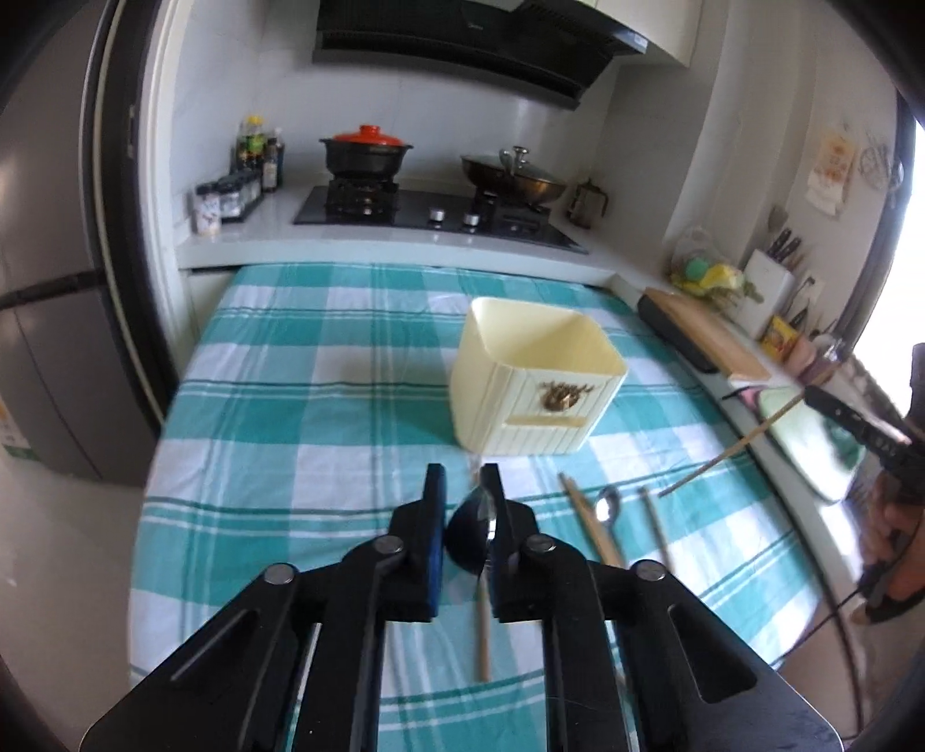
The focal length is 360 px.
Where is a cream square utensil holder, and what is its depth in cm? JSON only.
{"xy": [535, 385], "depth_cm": 32.4}
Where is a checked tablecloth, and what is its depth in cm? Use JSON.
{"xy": [324, 359], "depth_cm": 45.1}
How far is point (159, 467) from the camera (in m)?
0.268
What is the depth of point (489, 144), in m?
1.053
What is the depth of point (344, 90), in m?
0.808
